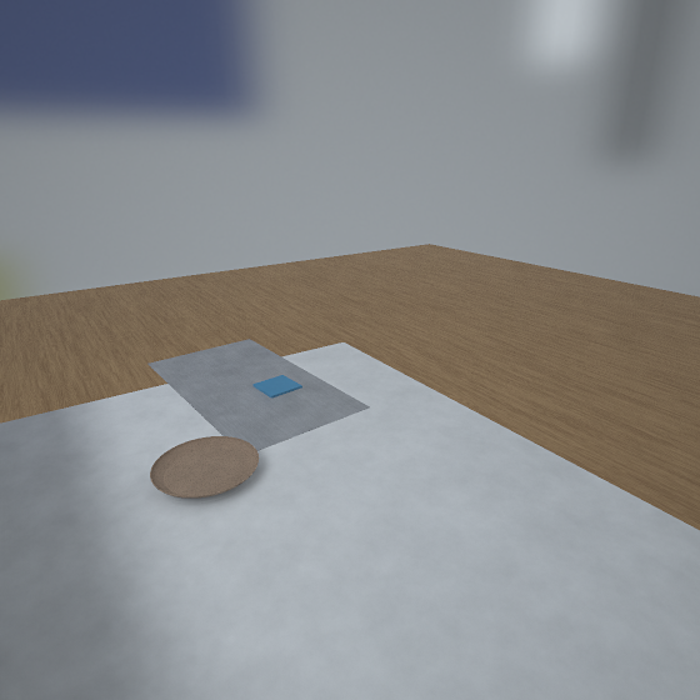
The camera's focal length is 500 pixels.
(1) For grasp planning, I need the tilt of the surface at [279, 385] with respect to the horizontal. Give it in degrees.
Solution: Approx. 1°.
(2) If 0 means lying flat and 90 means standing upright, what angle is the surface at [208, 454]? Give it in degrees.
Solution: Approx. 1°.
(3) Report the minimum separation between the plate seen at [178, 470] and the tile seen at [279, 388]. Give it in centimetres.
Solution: Approx. 18.7 cm.
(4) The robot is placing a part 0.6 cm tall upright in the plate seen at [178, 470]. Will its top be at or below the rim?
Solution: Yes.
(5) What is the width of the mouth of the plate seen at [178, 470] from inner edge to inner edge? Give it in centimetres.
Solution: Approx. 16.5 cm.
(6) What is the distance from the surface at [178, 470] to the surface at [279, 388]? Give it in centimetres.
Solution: Approx. 32.6 cm.
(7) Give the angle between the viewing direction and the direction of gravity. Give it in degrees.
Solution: Approx. 69°.
